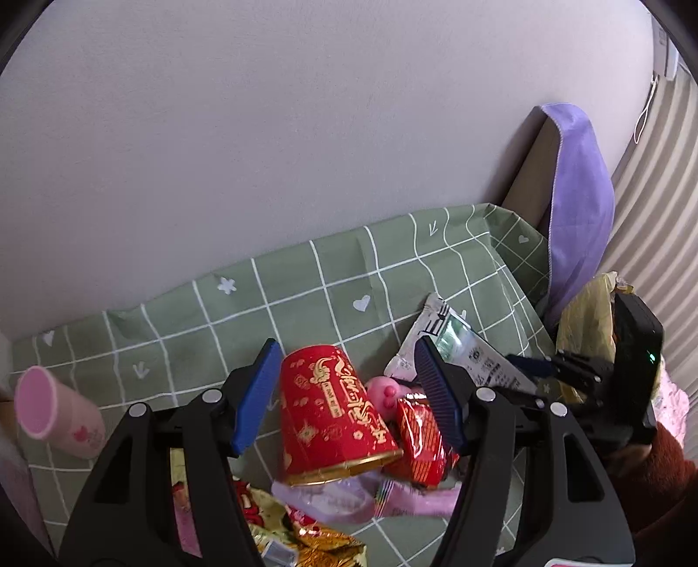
Operator: What's farther from the viewpoint: the tipped red cup at (331, 410) or pixel (254, 262)?
Robot: Pixel (254, 262) is the farther one.
Operator: Could you figure out which of pixel (298, 271) and pixel (527, 135) is farther away?
Robot: Pixel (527, 135), I'd say.
Operator: Based on this photo, what's the distance between pixel (147, 115) and pixel (419, 227)?
Robot: Around 9.1 inches, point to point.
